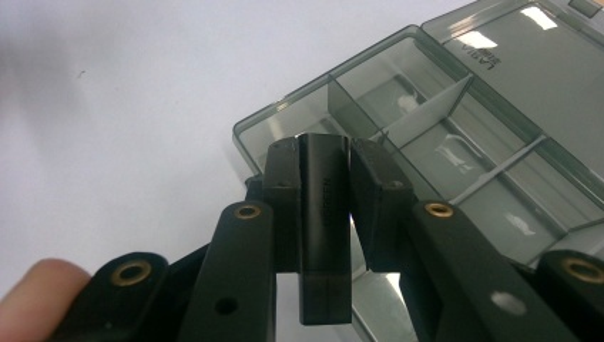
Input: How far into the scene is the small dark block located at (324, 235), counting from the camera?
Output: 9.4 centimeters
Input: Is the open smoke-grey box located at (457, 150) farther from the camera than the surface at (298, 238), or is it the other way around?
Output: the open smoke-grey box located at (457, 150)
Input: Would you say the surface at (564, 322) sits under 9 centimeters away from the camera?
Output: yep
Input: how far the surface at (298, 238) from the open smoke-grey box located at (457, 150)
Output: 15.6 centimeters
